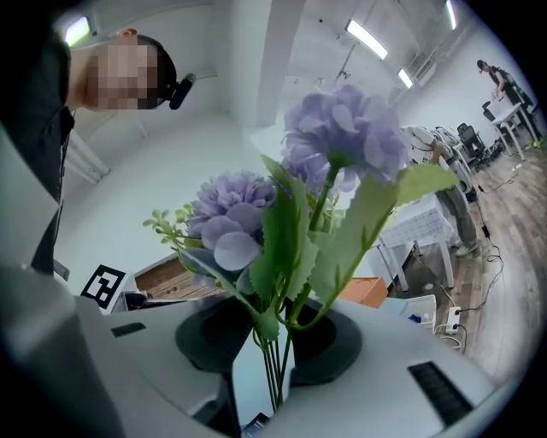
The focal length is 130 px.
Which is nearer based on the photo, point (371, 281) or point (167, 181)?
point (371, 281)

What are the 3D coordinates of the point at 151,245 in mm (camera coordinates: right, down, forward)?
(-914, 158, 774)

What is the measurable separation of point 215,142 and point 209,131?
0.789 ft

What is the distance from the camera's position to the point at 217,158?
109.6 centimetres

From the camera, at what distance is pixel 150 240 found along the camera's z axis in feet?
2.564

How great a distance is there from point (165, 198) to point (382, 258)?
200.3 cm

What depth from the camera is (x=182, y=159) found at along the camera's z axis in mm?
1039

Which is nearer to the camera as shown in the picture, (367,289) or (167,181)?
(367,289)

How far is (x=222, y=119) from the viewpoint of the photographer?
130.6 cm

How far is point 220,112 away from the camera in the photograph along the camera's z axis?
1.353 meters

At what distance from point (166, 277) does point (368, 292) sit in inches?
51.49

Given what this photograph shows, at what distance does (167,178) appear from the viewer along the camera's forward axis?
0.954 m

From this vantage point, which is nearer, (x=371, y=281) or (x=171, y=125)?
(x=371, y=281)

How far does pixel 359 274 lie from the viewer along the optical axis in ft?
2.810

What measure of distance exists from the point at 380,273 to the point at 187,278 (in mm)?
1662

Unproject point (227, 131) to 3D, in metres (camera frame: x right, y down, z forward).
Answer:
(-0.492, -1.057, 1.241)

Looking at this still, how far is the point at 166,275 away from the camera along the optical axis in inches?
33.34
